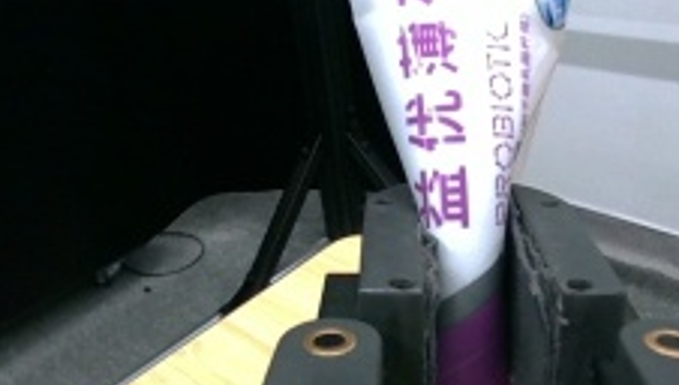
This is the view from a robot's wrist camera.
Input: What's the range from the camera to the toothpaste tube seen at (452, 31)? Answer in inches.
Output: 3.3 inches from the camera.
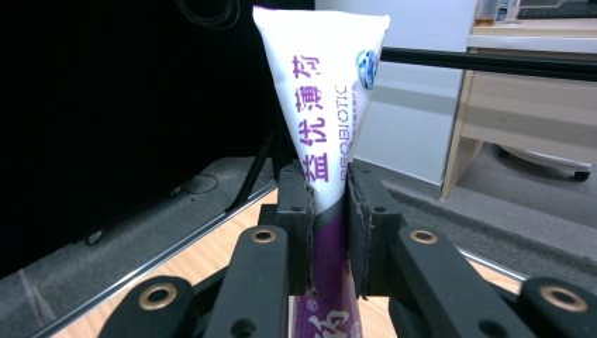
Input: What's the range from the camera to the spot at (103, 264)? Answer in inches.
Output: 50.4 inches from the camera.
